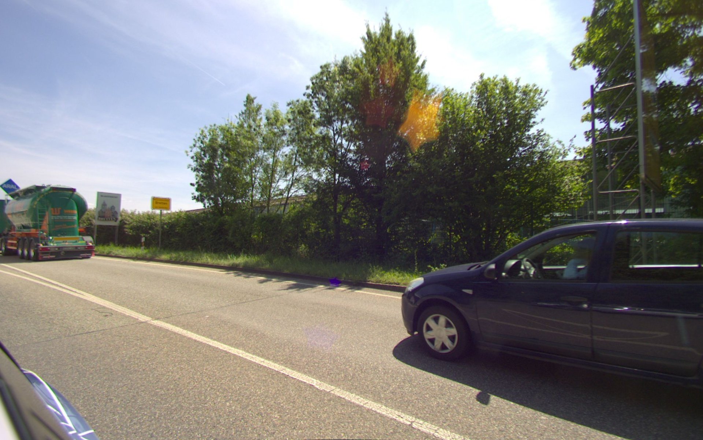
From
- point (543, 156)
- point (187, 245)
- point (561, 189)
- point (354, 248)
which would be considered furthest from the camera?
point (187, 245)

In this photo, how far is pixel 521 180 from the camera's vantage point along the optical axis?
10.8 metres

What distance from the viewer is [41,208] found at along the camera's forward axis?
1761 cm

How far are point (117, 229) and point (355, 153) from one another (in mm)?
20553

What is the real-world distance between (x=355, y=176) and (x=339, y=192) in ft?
4.39

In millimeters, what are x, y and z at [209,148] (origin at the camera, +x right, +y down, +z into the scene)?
(-7830, -3931, 20989)

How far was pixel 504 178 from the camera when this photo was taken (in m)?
11.9

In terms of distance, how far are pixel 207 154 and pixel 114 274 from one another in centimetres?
1019

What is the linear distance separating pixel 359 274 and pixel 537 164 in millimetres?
6263

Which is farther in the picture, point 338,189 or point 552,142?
point 338,189

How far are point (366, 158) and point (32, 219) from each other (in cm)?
1718

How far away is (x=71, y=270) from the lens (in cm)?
1505

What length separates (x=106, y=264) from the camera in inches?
697

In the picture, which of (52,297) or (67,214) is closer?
(52,297)

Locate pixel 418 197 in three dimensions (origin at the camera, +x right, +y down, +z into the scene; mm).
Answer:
(2400, -690, 12058)

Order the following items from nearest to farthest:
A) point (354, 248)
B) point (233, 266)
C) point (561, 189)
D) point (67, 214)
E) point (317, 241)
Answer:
point (561, 189) < point (233, 266) < point (354, 248) < point (317, 241) < point (67, 214)

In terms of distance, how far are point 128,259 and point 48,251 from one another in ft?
11.1

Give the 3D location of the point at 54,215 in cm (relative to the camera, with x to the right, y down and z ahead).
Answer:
(-1412, -15, 1771)

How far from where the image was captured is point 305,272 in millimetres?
10847

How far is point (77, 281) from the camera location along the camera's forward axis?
11.0 m

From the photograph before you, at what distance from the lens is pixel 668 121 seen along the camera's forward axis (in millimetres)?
9591

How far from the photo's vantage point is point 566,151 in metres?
10.9
